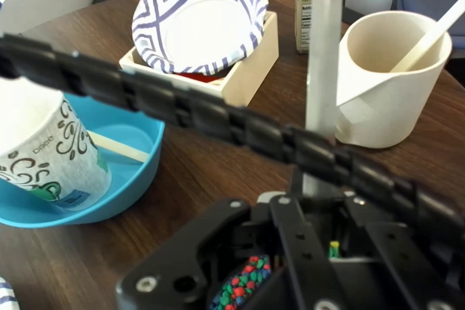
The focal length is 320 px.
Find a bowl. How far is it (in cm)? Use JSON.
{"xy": [197, 32], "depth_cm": 39.1}
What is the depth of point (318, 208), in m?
0.139
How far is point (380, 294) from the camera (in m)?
0.084
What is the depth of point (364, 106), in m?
0.269
